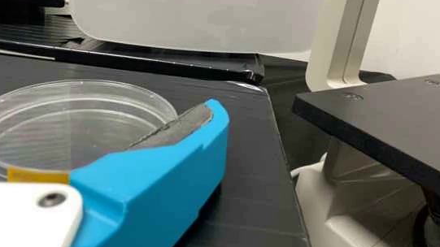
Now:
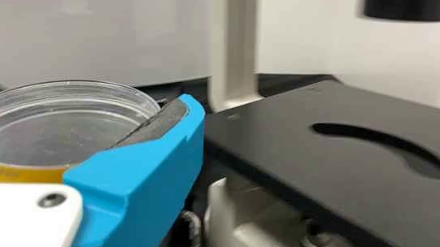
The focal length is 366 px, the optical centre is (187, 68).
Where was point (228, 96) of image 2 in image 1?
[328, 76]
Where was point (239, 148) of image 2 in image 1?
[375, 134]
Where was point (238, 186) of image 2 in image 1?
[341, 175]
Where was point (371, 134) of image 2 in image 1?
out of view
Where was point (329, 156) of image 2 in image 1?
out of view
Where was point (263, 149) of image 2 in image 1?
[405, 141]
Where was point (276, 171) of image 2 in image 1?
[433, 168]
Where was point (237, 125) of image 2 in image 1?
[359, 108]
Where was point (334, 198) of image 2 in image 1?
out of view
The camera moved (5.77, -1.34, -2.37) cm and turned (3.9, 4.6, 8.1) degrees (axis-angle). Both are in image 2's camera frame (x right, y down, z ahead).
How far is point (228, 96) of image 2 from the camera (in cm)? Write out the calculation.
Match in image 1: (328, 76)
Lens distortion: small
With the camera's turn undone = (328, 76) rotated by (-3.9, -4.6, -8.1) degrees = (297, 83)
Shift in x = 297 − 228 = 69 px
Pixels from centre = 297 − 187 = 110 px
Depth = (focal length × move right − pixels from centre × move ahead) / shift = (366 × 5.77 − 110 × (-2.37)) / 69 = (2111.82 − (-260.7)) / 69 = 2372.52 / 69 = 34.4 cm
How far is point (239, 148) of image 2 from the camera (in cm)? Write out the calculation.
Match in image 1: (375, 134)
Lens distortion: small
With the camera's turn undone = (375, 134) rotated by (-3.9, -4.6, -8.1) degrees = (350, 132)
Shift in x = 350 − 239 = 111 px
Pixels from centre = 350 − 187 = 163 px
Depth = (focal length × move right − pixels from centre × move ahead) / shift = (366 × 5.77 − 163 × (-2.37)) / 111 = (2111.82 − (-386.31)) / 111 = 2498.13 / 111 = 22.5 cm
